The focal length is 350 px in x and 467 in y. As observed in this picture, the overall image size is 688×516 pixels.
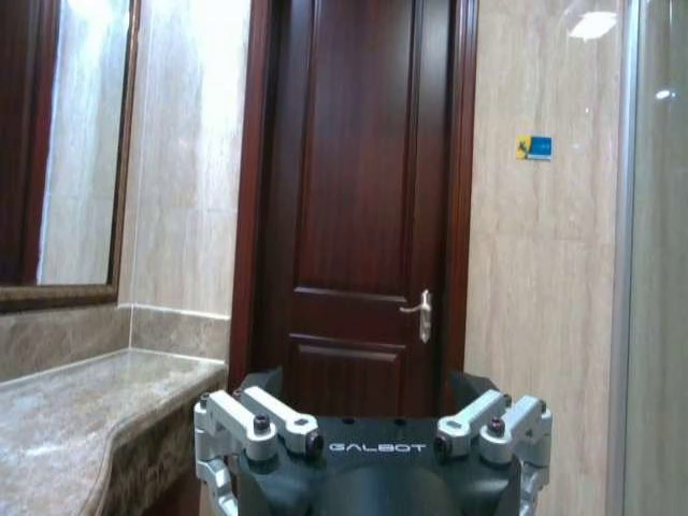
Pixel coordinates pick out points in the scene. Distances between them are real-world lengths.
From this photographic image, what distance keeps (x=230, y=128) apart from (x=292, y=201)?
1.010 ft

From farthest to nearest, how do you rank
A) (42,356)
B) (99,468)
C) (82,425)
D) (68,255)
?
(68,255) > (42,356) > (82,425) > (99,468)

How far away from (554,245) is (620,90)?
49.0 centimetres

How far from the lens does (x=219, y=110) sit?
4.298 ft

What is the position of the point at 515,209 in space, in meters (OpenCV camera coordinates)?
(0.596, -0.141, 1.250)

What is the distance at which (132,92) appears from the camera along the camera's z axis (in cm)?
123.9

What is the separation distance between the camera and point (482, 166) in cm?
126.4

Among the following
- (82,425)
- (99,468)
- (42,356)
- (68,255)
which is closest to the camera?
(99,468)

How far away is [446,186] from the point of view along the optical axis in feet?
4.376

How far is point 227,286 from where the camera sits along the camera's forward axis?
1.264 metres

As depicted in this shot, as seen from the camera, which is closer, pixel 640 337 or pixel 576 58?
pixel 640 337

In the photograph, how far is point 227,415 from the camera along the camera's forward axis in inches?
5.48

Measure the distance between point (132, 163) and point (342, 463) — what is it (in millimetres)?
1465

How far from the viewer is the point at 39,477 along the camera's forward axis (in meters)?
0.504

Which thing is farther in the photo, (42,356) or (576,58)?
(576,58)

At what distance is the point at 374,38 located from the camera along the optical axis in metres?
1.401

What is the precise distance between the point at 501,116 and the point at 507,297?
497 mm

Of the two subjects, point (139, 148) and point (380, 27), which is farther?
point (380, 27)

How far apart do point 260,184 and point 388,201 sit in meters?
0.491

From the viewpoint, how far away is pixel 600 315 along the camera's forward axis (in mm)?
1218

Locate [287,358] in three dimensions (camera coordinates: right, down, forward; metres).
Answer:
(-0.243, 0.282, 1.340)

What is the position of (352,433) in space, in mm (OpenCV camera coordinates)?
(1, 49, 132)

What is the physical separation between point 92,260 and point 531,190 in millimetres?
1615
